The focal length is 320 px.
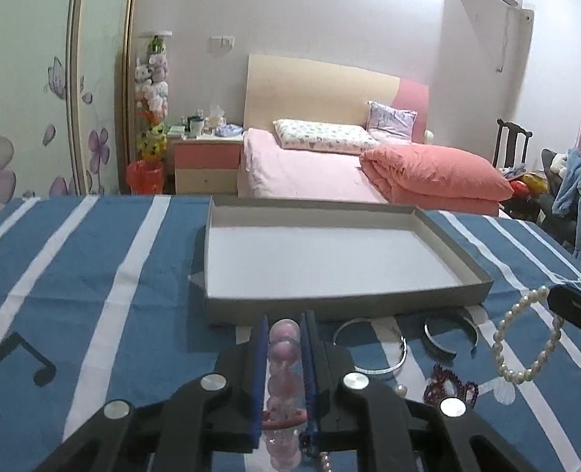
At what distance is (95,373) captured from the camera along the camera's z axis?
19.9 cm

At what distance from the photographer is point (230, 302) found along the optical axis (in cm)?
25.5

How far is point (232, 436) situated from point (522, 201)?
2.68m

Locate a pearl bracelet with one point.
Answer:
(526, 336)

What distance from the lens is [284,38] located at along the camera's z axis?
197.5cm

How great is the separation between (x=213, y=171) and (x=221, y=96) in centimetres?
58.8

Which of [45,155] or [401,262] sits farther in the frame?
[45,155]

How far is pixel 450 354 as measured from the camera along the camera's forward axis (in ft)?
0.84

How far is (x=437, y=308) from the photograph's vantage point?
1.041 ft

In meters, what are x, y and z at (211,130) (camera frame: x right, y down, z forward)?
(-0.532, -0.722, 2.031)

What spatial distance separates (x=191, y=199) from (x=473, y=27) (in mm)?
3064

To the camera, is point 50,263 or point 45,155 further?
point 45,155

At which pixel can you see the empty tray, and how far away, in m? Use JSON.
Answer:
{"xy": [362, 260], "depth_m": 0.392}

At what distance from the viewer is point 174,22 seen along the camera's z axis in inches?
69.13

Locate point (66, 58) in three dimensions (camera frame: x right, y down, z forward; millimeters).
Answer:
(-1030, -835, 1023)

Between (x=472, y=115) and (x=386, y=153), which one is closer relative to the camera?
(x=386, y=153)

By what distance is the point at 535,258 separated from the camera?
470 millimetres

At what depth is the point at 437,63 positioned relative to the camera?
222.7cm

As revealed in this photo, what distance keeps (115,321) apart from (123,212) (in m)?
0.23
